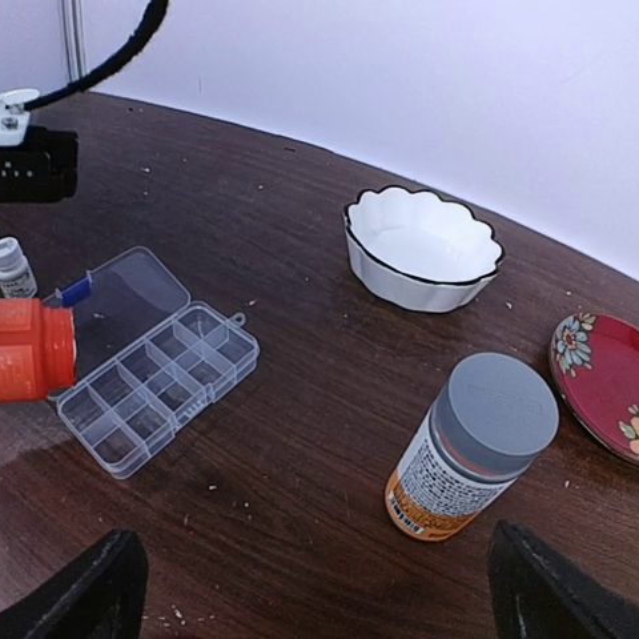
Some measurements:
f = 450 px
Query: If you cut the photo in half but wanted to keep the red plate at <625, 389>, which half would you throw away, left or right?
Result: Left.
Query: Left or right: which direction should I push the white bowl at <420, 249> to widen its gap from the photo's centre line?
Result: Right.
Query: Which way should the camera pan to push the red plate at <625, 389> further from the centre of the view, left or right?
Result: Left.
